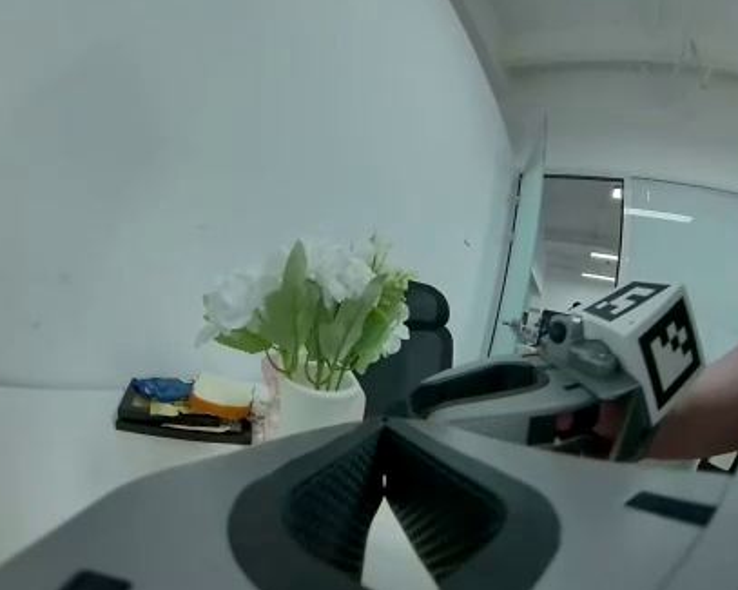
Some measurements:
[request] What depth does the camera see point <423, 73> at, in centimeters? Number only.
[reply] 97.9
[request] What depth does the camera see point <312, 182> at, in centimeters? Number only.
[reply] 67.2
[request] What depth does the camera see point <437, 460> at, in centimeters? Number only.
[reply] 7.4
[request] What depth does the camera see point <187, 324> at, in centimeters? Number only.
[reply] 48.7
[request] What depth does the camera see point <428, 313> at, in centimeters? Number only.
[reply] 100.6
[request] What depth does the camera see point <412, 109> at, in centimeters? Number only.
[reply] 96.7
